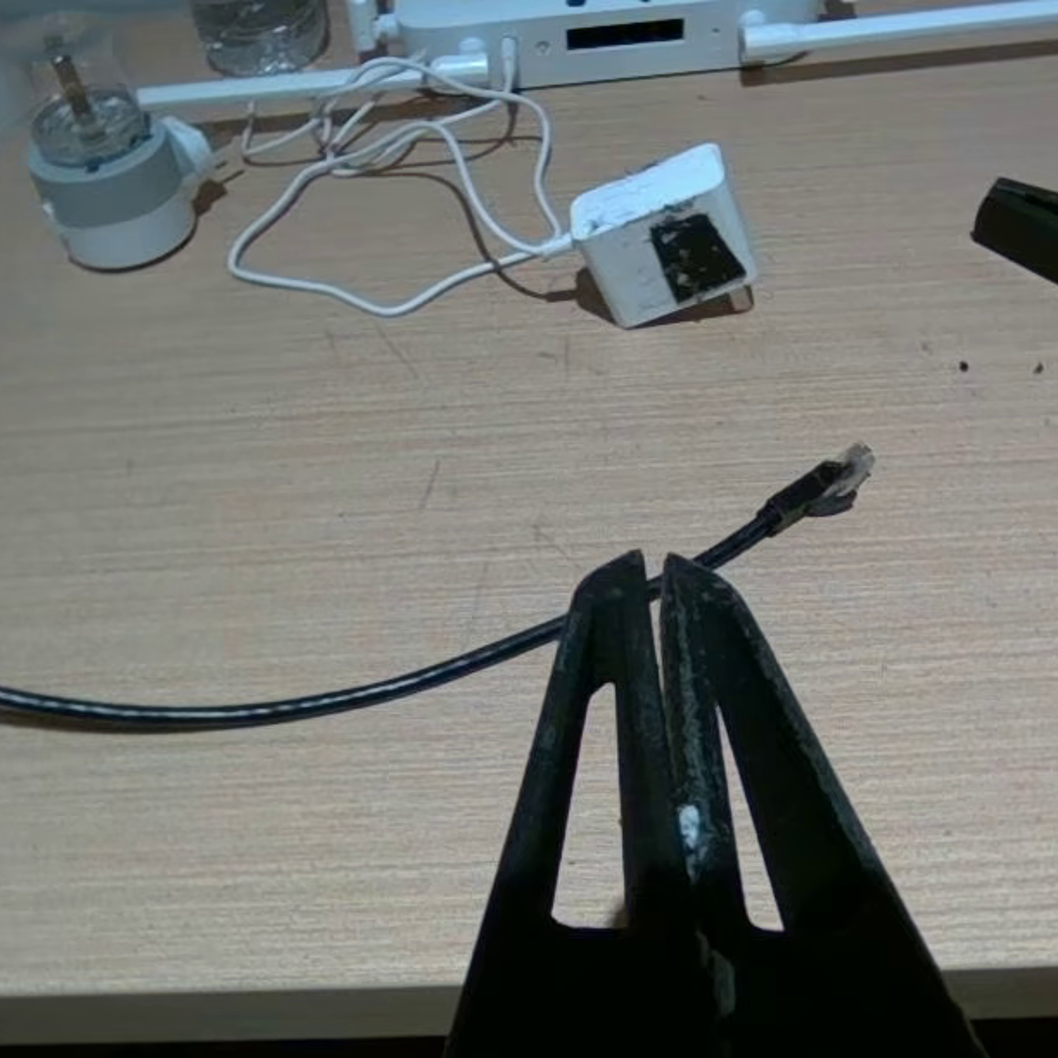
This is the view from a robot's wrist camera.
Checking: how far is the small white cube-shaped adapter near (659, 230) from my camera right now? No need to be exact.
42 cm
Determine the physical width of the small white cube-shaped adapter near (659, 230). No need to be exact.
6 cm
